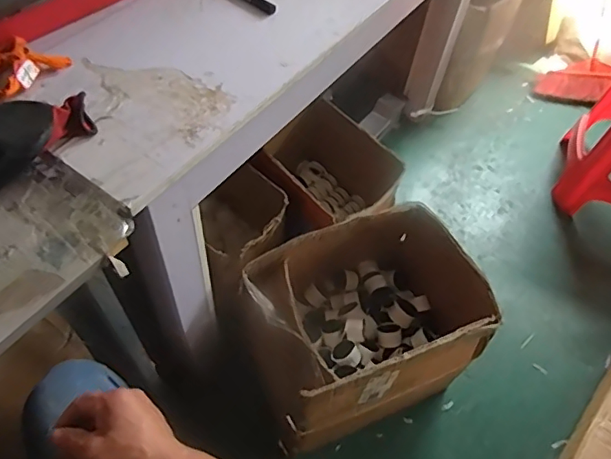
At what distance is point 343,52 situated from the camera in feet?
2.94

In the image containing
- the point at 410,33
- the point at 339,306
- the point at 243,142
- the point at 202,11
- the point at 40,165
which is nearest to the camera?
the point at 40,165

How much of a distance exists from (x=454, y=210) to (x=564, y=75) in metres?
0.84

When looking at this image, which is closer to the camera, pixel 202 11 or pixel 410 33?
pixel 202 11

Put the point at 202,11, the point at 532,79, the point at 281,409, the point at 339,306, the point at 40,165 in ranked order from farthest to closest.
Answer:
the point at 532,79
the point at 339,306
the point at 281,409
the point at 202,11
the point at 40,165

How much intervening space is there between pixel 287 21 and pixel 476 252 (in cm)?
95.2

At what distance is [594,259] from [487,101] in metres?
0.67

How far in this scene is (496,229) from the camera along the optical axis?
61.90 inches

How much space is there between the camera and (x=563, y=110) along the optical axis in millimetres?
1932

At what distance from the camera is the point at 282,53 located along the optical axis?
76.7cm

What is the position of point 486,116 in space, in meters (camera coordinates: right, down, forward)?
(0.648, -0.407, 1.818)

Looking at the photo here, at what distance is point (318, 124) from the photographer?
4.887ft

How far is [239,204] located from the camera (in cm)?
135.8

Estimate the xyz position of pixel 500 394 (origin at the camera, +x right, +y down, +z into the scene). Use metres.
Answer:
(0.471, 0.398, 1.235)

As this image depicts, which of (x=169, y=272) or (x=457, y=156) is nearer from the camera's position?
(x=169, y=272)

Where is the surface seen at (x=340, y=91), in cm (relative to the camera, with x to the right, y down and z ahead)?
(11.6, -46.0, 168.1)

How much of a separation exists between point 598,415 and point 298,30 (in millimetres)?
999

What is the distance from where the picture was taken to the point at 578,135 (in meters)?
1.66

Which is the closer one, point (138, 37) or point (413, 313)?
point (138, 37)

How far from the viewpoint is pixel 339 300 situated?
120.8 centimetres

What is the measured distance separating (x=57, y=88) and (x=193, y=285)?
385mm

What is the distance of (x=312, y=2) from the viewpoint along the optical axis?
2.845ft

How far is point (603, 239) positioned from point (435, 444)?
2.876 feet
